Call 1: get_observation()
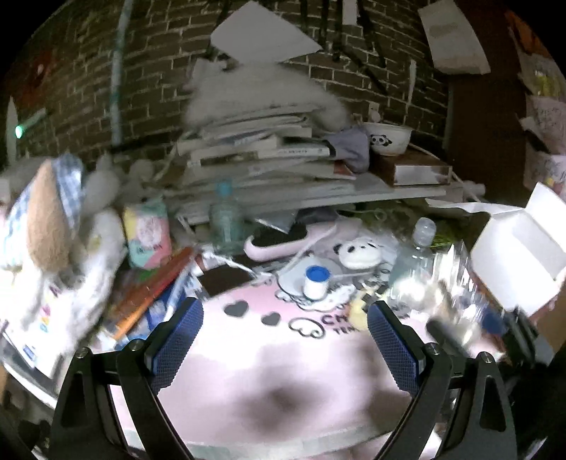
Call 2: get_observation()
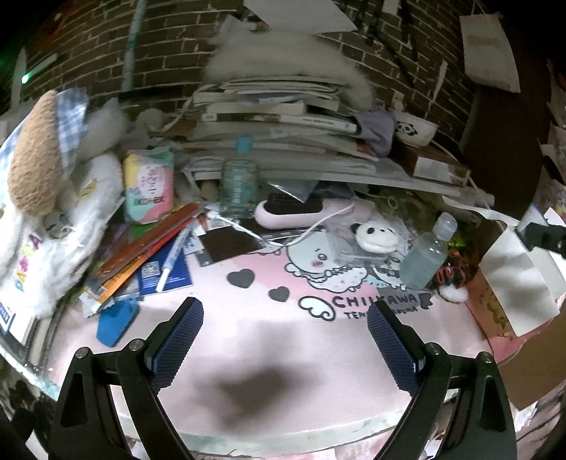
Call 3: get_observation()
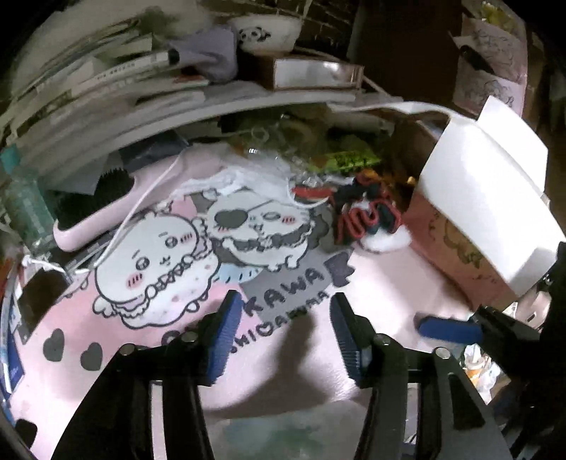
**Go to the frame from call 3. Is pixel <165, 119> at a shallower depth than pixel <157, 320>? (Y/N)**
N

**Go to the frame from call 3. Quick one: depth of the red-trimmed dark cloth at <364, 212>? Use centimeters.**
15.6 cm

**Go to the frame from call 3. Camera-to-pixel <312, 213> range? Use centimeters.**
21.3 cm

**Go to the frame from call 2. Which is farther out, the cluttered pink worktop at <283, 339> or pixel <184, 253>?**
Pixel <184, 253>

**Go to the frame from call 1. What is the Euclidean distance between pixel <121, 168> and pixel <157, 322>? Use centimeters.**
38.0 cm

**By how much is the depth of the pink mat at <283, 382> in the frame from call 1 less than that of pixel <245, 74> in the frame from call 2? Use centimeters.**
13.5 cm

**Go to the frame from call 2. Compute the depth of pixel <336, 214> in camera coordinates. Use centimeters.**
30.9 cm

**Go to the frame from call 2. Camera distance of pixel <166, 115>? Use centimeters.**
33.9 cm

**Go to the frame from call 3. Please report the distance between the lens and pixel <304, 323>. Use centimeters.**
13.5 cm

